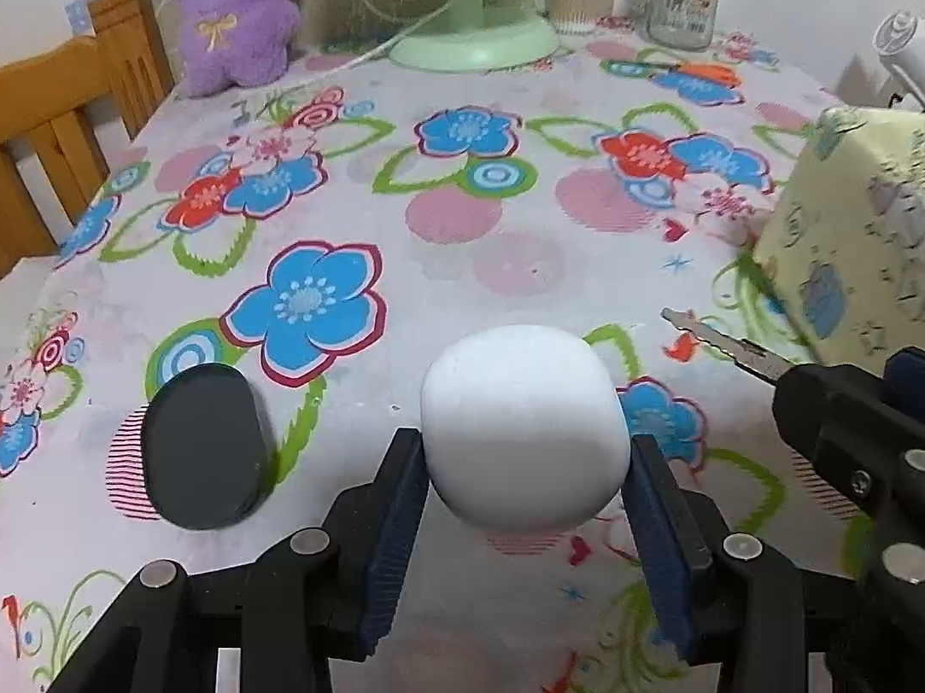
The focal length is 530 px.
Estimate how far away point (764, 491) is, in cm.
17.2
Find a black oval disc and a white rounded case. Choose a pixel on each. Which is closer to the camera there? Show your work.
Black oval disc: at (204, 446), depth ≈ 16.5 cm
White rounded case: at (526, 425), depth ≈ 11.0 cm
Depths: 11.0 < 16.5
Closer to the camera: white rounded case
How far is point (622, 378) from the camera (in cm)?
20.9
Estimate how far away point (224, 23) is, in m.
0.390
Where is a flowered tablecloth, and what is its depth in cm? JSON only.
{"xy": [430, 224], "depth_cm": 27.6}
